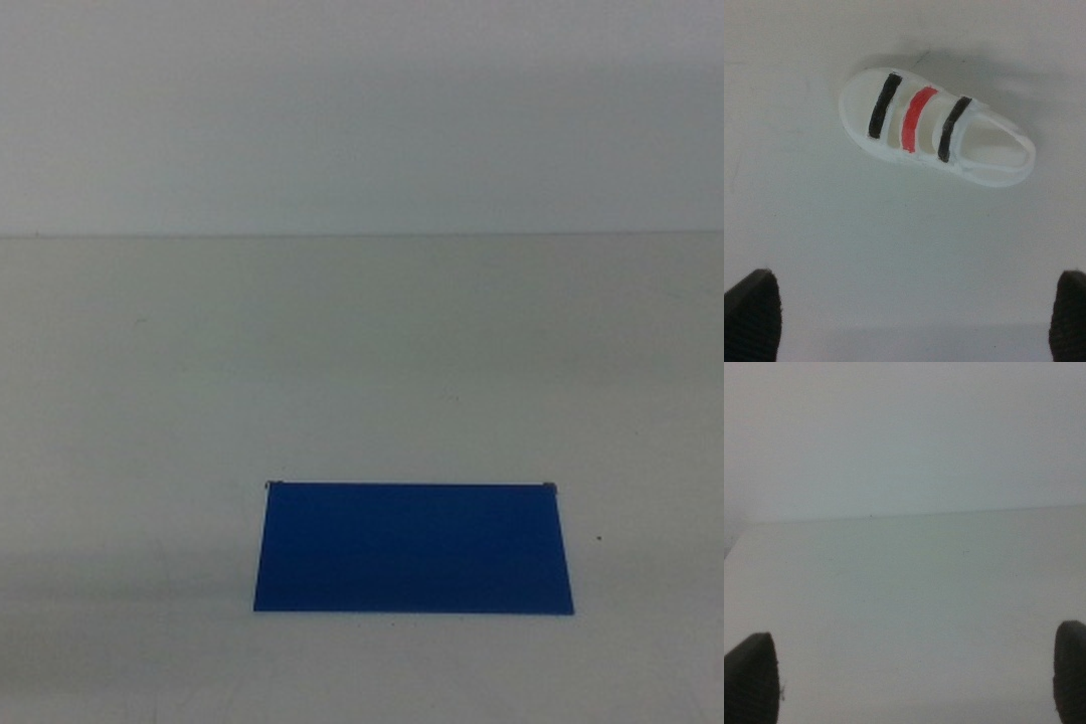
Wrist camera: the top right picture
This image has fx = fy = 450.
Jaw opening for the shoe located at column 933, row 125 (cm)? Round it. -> I'd put it at 4 centimeters.
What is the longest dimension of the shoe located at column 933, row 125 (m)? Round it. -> Approximately 0.13 meters.
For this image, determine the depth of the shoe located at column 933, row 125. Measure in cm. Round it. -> Estimated at 26 centimeters.
